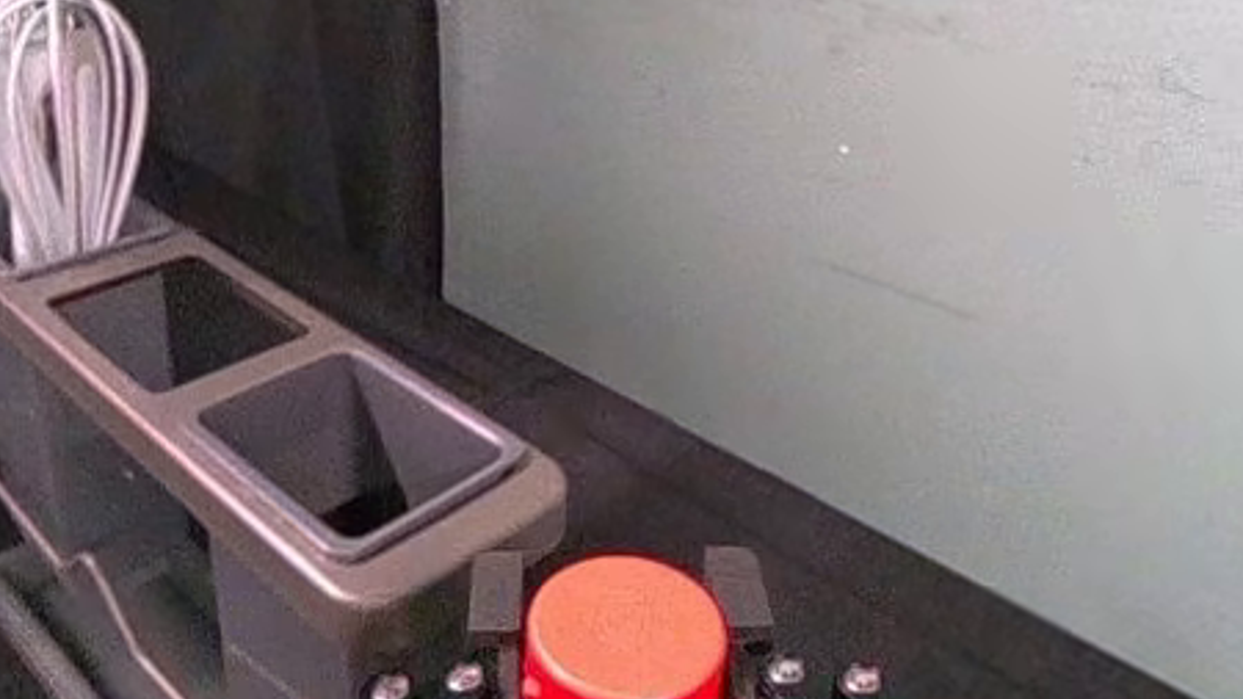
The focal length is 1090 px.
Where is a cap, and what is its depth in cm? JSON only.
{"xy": [625, 669], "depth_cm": 13.6}
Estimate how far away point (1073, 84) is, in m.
0.641
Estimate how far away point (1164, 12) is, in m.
0.598
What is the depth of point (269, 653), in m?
0.250
